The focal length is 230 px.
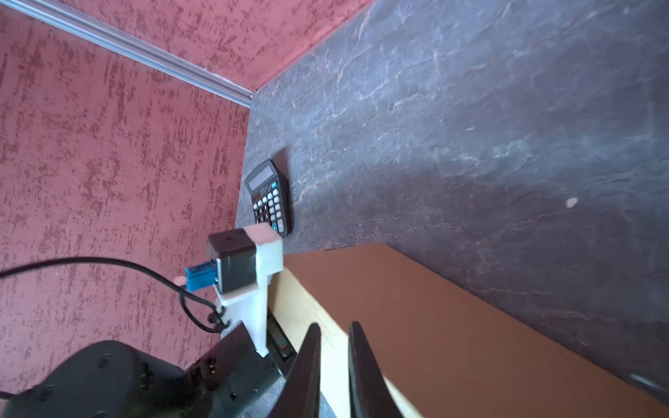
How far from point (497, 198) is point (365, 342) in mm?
192

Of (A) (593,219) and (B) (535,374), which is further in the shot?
(A) (593,219)

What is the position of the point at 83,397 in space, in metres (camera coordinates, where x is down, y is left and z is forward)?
(0.097, 0.130, 0.124)

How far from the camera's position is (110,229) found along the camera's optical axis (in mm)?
533

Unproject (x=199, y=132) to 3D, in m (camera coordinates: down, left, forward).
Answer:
(-0.184, 0.364, 0.651)

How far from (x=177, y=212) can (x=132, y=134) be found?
196 millimetres

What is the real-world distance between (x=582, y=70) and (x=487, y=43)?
82 millimetres

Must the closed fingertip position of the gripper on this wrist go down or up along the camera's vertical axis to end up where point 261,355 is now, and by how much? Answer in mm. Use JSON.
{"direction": "down", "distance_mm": 62}

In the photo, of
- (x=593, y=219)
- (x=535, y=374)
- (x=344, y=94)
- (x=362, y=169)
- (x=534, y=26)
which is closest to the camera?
(x=535, y=374)

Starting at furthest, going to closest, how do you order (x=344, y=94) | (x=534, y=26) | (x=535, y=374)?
1. (x=344, y=94)
2. (x=534, y=26)
3. (x=535, y=374)

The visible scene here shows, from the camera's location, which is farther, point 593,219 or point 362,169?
point 362,169

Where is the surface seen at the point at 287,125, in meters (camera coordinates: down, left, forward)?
(-0.155, 0.093, 0.506)

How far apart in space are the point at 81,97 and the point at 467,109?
0.731 m

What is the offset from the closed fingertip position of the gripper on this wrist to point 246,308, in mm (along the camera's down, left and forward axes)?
(25, 64, 86)

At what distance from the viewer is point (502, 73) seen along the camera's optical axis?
216 millimetres

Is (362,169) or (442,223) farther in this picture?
(362,169)

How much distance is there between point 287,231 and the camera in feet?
1.427

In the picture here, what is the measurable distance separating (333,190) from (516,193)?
0.753 ft

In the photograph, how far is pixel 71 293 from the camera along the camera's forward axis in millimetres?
493

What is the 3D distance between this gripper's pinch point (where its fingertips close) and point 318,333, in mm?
10

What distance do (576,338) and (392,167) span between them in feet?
0.681

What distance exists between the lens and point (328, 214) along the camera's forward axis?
37.4 cm

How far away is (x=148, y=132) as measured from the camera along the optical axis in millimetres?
577

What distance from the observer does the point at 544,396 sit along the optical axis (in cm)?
11.9

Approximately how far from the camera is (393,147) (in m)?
0.297

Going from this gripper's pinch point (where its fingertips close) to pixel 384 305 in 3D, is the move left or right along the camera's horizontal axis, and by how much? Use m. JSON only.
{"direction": "right", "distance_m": 0.038}

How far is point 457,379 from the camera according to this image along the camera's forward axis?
4.58 inches
